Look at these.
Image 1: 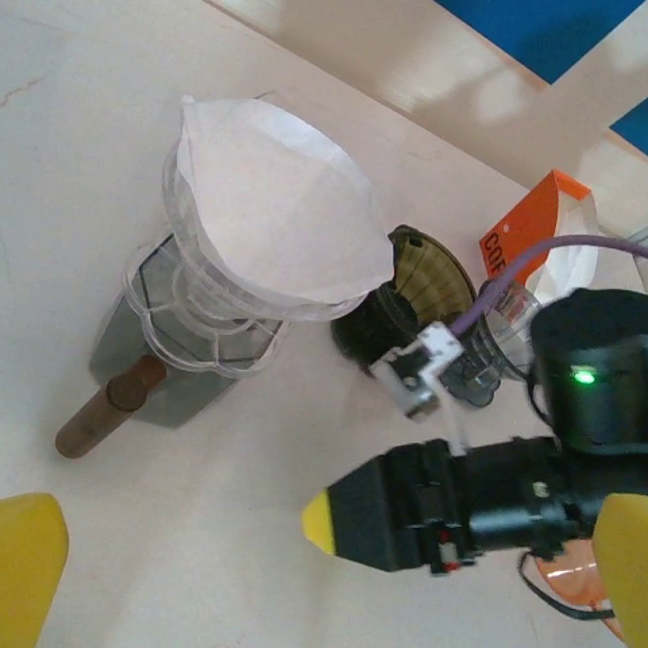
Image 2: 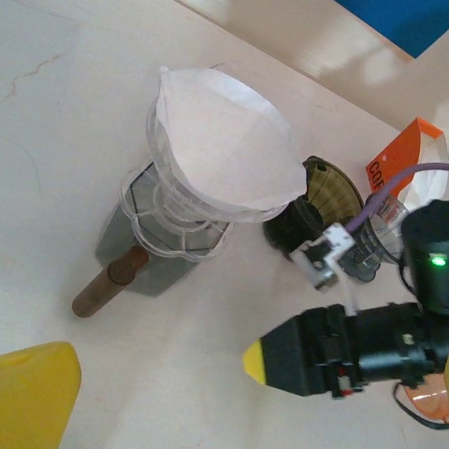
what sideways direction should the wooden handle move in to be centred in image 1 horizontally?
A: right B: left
A
